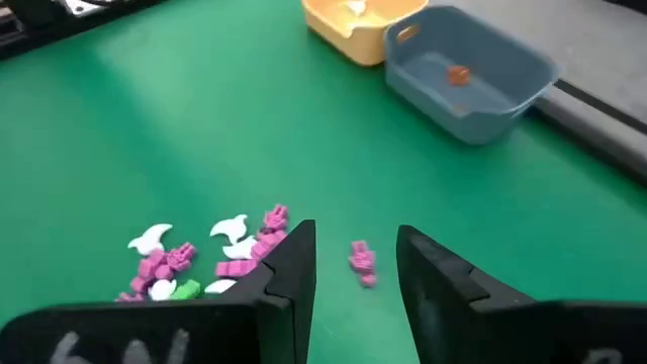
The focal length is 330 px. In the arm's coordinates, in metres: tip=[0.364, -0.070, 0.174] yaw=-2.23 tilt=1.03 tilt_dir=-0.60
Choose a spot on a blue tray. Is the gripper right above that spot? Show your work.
Blue tray: pixel (475, 70)
Spot straight below the gripper: (362, 339)
Error right in the image ≈ 0.135 m
Error up in the image ≈ 0.257 m
Image right, in the arm's axes = (cos(yaw), sin(yaw)) = (cos(-2.23), sin(-2.23)) = (-0.612, -0.790)
Image up, in the arm's axes = (-sin(yaw), cos(yaw)) = (0.790, -0.612)
Move = error right × image right + error up × image up = 0.135 × (-0.612, -0.790) + 0.257 × (0.790, -0.612) = (0.120, -0.264) m
Target = tip + move = (0.364, -0.070) + (0.120, -0.264) = (0.484, -0.334) m
Distance to move = √(0.120² + (-0.264)²) = 0.290 m
Lined up (within 0.02 m)? 0.290 ≥ 0.02, so no
